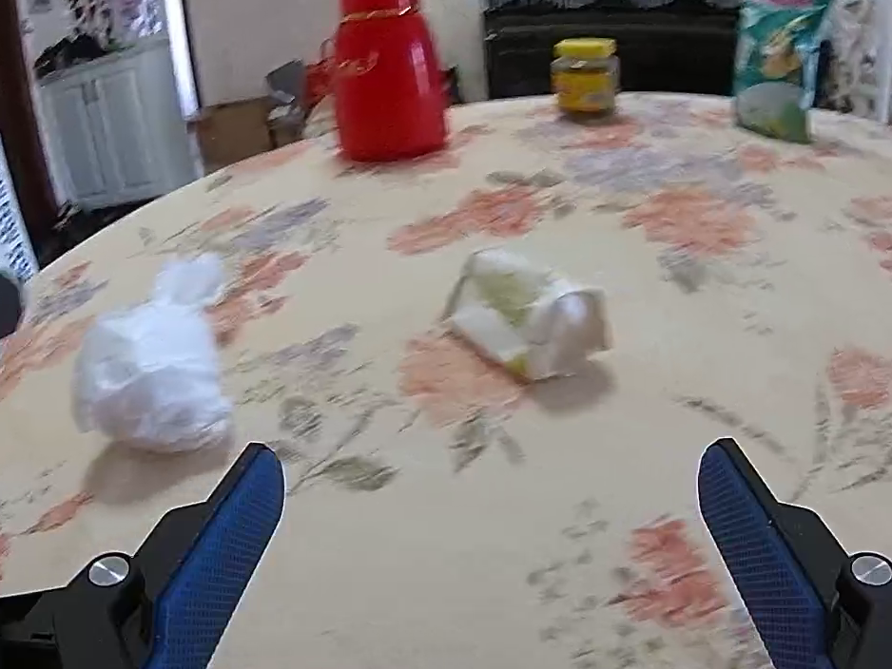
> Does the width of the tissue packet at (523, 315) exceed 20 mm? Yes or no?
Yes.
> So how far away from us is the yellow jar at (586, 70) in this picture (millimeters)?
About 725 mm.
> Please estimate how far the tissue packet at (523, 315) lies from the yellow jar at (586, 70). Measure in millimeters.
About 544 mm.
